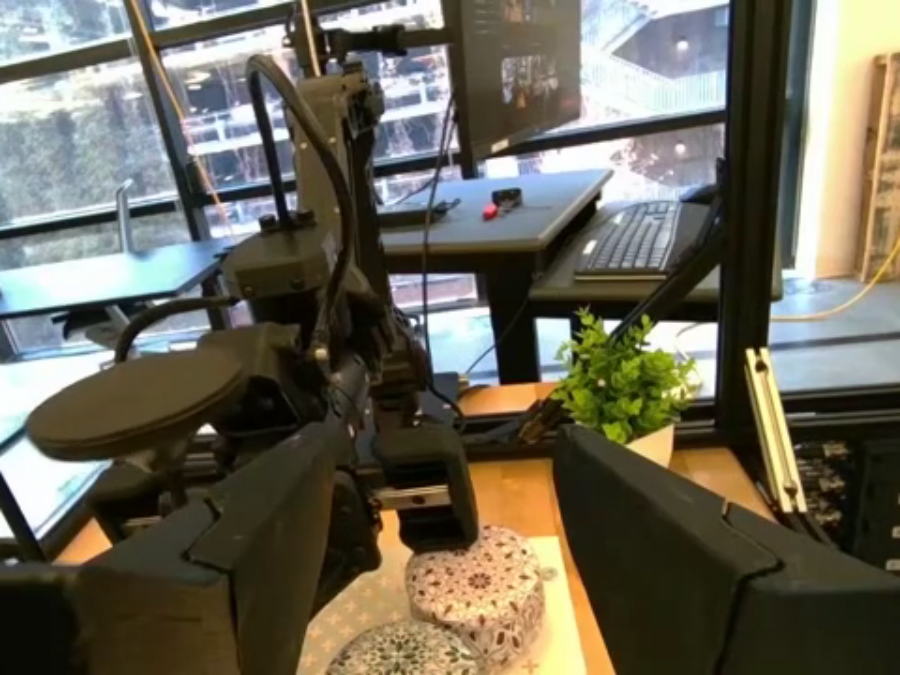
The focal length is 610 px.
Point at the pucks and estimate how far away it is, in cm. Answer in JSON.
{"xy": [475, 574], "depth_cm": 28.0}
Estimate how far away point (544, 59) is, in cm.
117.8
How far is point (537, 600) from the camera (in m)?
0.28
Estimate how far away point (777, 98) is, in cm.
50.1
